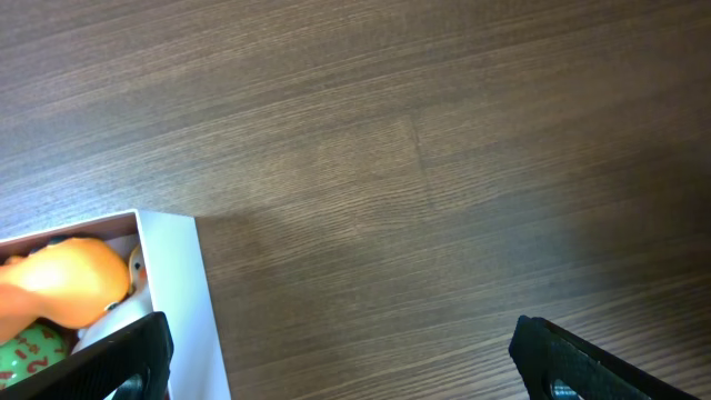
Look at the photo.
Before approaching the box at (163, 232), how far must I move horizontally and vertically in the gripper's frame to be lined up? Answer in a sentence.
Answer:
In the end effector's frame, pointing the fingers straight at the box at (163, 232) calls for a shift of 5.6 inches to the left and 2.5 inches down.
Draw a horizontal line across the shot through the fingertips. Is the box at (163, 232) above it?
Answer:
Yes.
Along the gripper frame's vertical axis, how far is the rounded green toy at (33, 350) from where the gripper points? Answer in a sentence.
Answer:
Relative to where the jaws point in the wrist view, the rounded green toy at (33, 350) is 5.6 inches down.
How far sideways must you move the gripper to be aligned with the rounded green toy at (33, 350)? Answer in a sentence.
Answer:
Laterally, the rounded green toy at (33, 350) lies away from the gripper tips by 9.4 inches to the left.
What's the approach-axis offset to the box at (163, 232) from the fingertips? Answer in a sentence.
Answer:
Measured along the approach axis, the fingertips are short of the box at (163, 232) by 6.4 inches.
